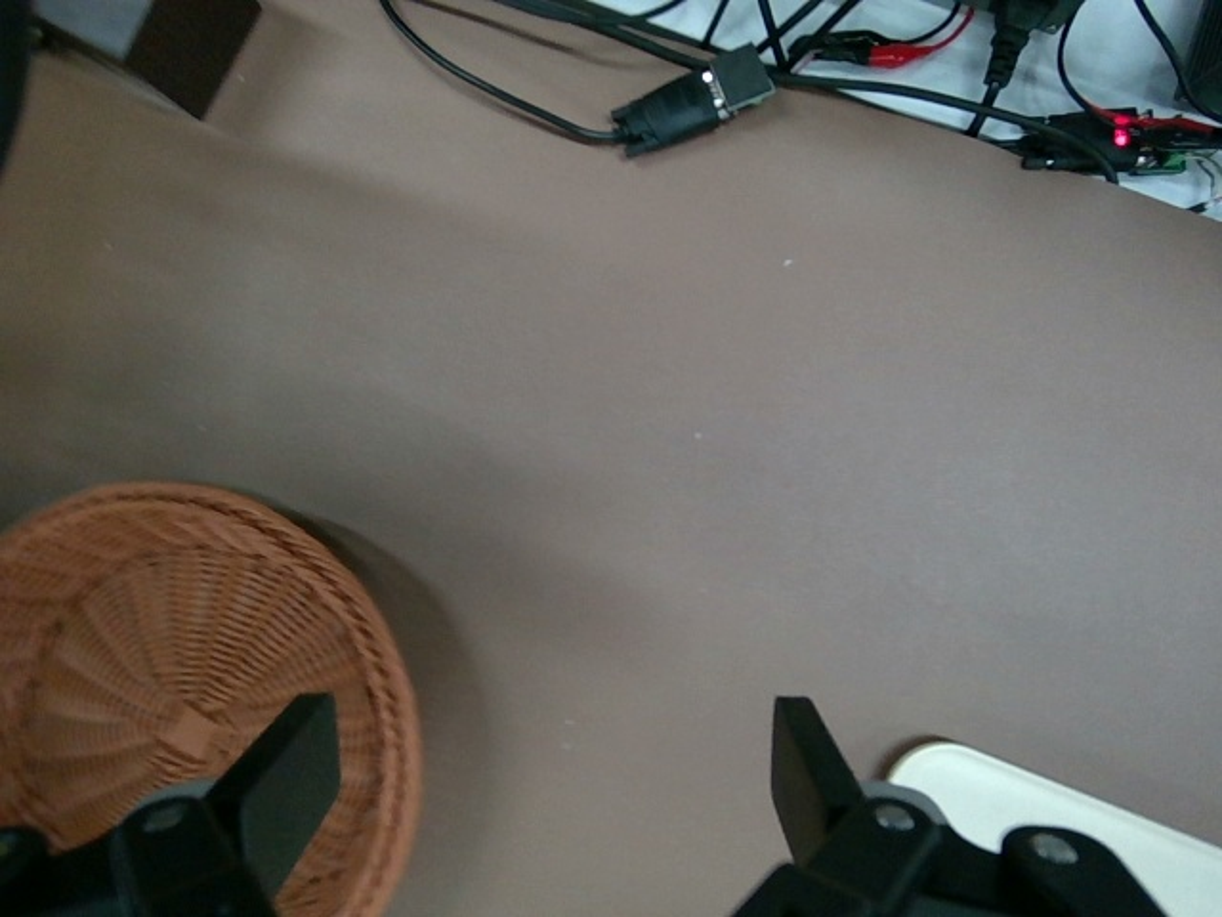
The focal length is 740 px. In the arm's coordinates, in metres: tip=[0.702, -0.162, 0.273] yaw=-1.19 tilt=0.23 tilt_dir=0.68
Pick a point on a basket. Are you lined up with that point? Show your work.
Basket: at (172, 612)
Where the gripper would land: (625, 580)
Error right in the image ≈ -0.267 m
Error up in the image ≈ -0.017 m
Image right, in the arm's axes = (cos(yaw), sin(yaw)) = (cos(-1.19), sin(-1.19)) = (0.372, -0.928)
Image up, in the arm's axes = (-sin(yaw), cos(yaw)) = (0.928, 0.372)
Move = error right × image right + error up × image up = -0.267 × (0.372, -0.928) + (-0.017) × (0.928, 0.372) = (-0.115, 0.241) m
Goal = tip + move = (0.702, -0.162) + (-0.115, 0.241) = (0.587, 0.079) m
Length of the move = √((-0.115)² + 0.241²) = 0.267 m
Lined up (within 0.02 m)? 0.267 ≥ 0.02, so no
